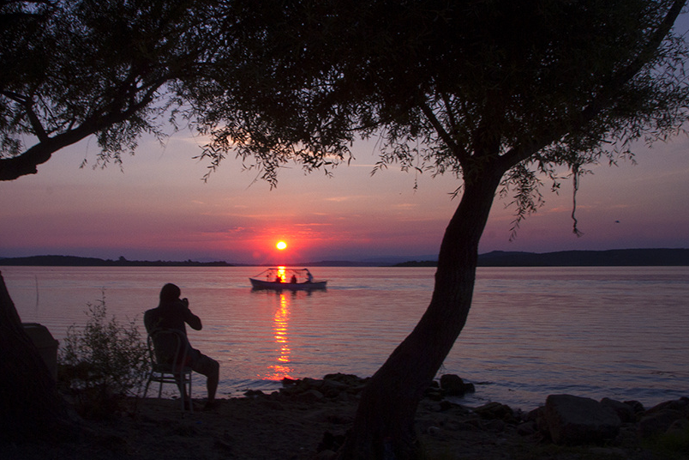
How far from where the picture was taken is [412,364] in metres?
4.81

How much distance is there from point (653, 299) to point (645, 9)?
141 feet

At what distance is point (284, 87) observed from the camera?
484 centimetres

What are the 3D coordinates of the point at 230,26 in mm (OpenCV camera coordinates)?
(-979, -1741, 5220)

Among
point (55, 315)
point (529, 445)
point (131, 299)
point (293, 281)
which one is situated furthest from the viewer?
point (293, 281)

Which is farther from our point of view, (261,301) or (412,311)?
(261,301)

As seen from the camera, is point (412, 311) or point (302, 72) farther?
point (412, 311)

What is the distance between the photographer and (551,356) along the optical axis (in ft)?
57.4

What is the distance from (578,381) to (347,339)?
9498 mm

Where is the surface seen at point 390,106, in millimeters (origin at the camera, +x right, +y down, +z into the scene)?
(355, -965, 4899)

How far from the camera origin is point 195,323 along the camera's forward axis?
306 inches

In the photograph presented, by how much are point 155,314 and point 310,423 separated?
2.32 metres

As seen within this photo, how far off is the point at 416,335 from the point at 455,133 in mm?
1591

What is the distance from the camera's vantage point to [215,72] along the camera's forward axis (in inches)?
216

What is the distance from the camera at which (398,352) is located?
4.99 meters

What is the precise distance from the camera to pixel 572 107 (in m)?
4.60

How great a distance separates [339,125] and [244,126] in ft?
3.27

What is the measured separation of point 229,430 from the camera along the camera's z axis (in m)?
6.59

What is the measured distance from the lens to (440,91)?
4785 mm

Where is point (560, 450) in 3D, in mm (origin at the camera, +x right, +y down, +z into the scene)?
(2233, 2280, 6717)

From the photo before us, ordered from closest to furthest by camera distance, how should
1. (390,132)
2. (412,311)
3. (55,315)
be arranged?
1. (390,132)
2. (55,315)
3. (412,311)

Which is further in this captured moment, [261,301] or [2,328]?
[261,301]

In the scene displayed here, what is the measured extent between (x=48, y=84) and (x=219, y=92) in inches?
97.4
